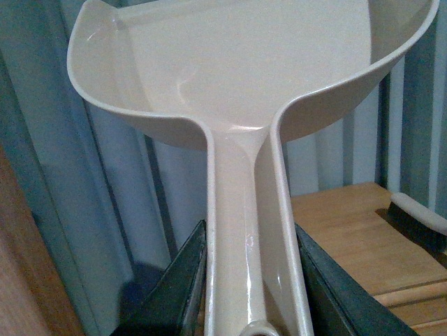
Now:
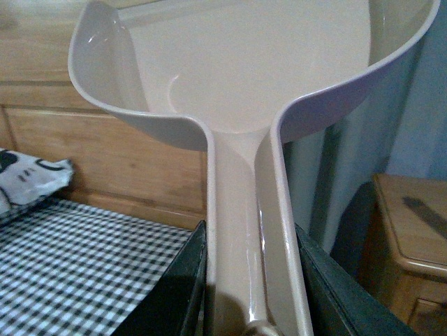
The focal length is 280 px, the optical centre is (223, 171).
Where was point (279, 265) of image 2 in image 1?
on the gripper
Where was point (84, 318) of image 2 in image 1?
out of view
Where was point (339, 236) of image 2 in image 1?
hidden
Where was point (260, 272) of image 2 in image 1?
moved
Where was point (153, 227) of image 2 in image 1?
hidden
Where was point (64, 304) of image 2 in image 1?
out of view
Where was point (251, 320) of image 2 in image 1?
moved
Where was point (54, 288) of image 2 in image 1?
out of view
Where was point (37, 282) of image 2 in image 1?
out of view
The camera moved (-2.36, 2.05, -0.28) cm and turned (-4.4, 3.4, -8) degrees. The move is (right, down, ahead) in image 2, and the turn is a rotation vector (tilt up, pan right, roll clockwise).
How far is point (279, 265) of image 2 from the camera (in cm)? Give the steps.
In image 1: it moves with the camera, so can't triangulate
Estimated depth ≈ 8.1 cm
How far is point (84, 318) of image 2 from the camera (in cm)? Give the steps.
In image 1: out of view, so can't triangulate
Estimated depth ≈ 46.5 cm
